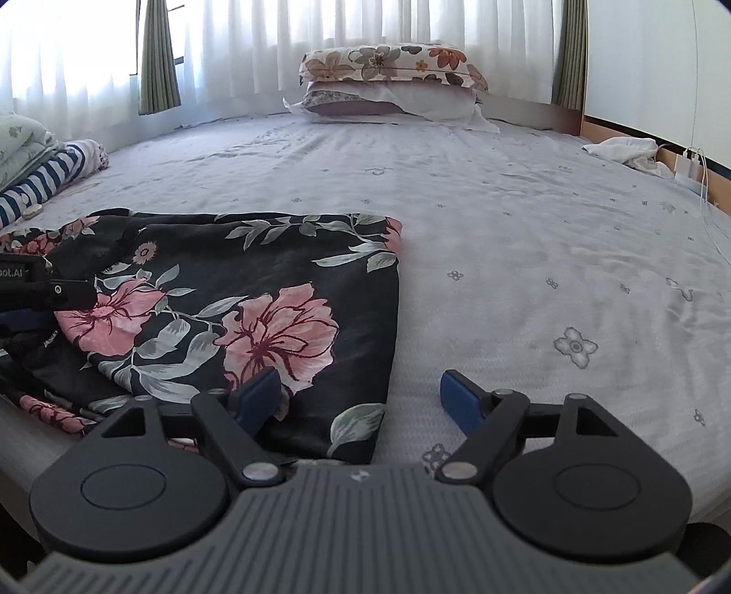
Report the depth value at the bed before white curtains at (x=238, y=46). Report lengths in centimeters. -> 135.3 cm.
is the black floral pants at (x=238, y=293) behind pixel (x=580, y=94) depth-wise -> No.
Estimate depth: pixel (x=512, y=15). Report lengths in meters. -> 1.176 m.
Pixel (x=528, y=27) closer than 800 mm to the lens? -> No.
